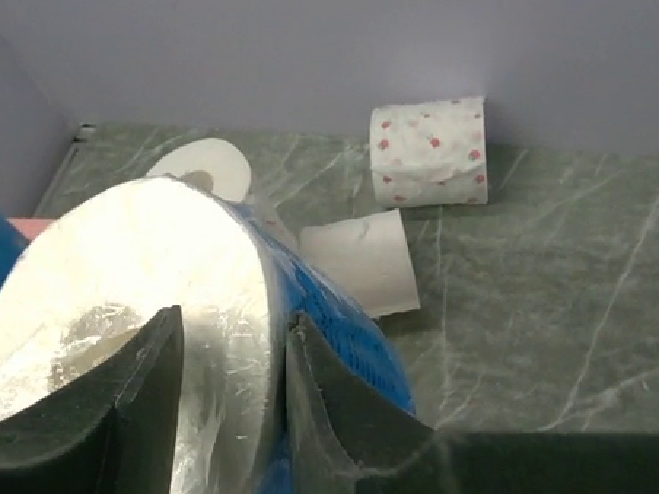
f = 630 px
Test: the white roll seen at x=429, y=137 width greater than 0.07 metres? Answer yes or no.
yes

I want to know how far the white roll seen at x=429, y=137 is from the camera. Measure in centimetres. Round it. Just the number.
65

